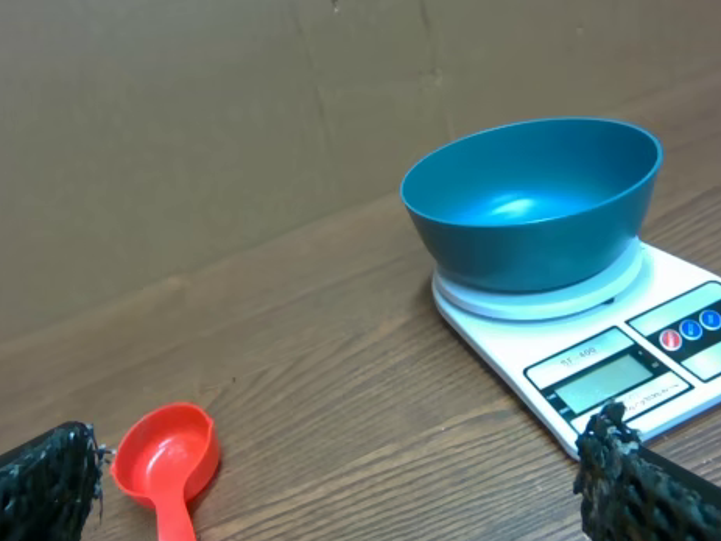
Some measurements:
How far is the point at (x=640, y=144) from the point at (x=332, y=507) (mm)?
301 millimetres.
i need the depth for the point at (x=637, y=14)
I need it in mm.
646 millimetres.
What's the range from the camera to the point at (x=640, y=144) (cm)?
33.9 centimetres.
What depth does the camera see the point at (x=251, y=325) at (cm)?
46.1 centimetres.
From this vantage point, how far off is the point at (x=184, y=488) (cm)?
29.0 centimetres.
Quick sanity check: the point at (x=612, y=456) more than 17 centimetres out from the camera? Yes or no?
No.
